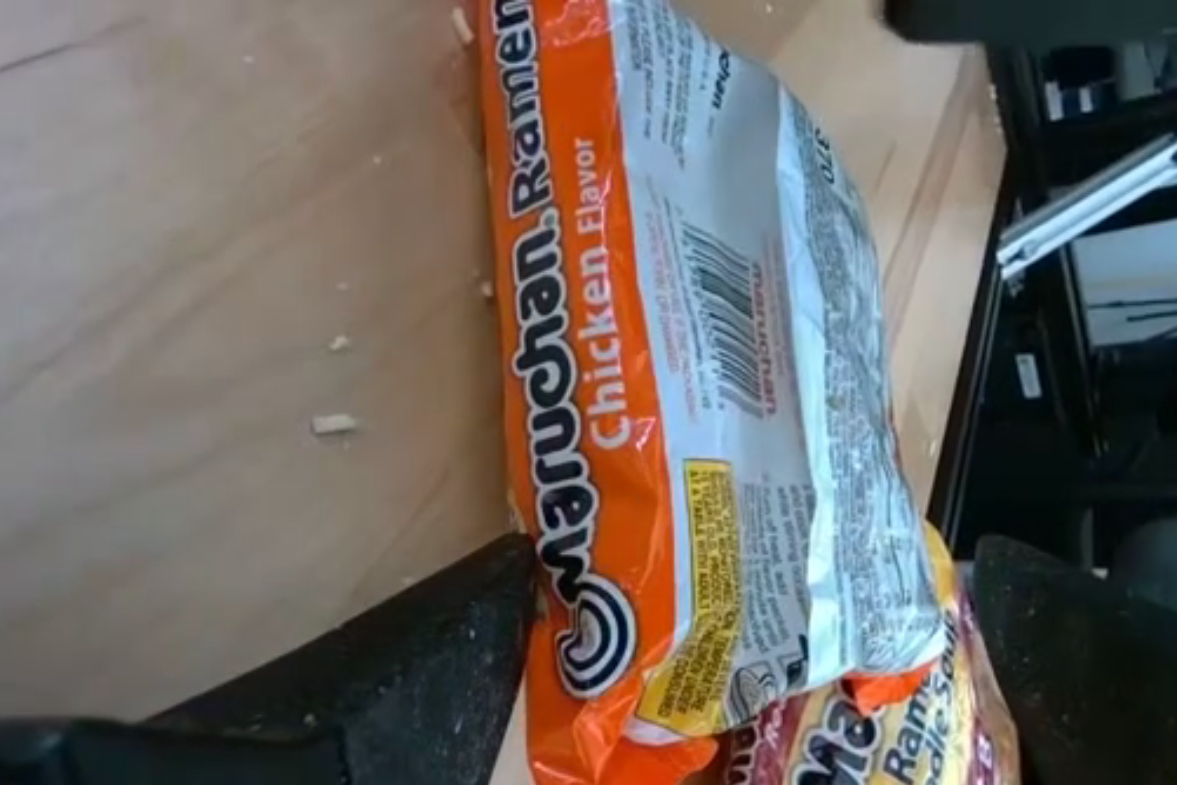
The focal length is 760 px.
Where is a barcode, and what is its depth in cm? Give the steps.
Pixel: (724, 273)
Edges: (715, 239), (755, 415)
Span in the image = sqrt((755 - 715)^2 + (415 - 239)^2) = 180 px
True span ≈ 3.0 cm
Distance = focal length * true span / span in the image = 760 * 3.0 / 180 = 12.7 cm
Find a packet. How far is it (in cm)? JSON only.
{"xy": [713, 504], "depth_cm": 11.4}
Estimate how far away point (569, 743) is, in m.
0.101
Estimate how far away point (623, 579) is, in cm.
10.4
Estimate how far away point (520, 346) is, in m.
0.116
